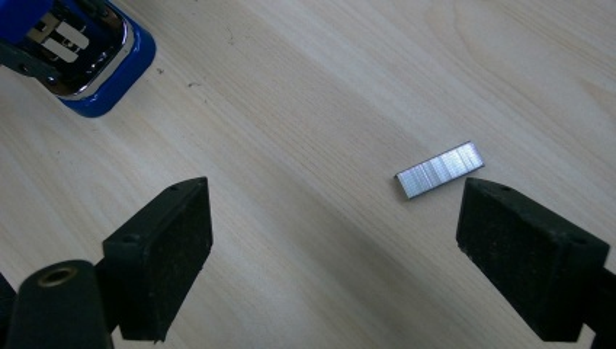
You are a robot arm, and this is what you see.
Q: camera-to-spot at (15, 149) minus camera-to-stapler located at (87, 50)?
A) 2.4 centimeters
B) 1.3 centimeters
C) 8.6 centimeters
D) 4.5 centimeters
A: A)
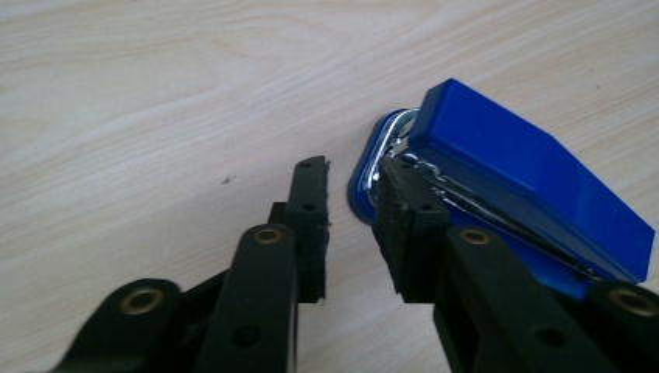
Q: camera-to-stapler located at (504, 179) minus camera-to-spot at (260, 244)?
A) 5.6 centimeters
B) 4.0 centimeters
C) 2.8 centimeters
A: B)
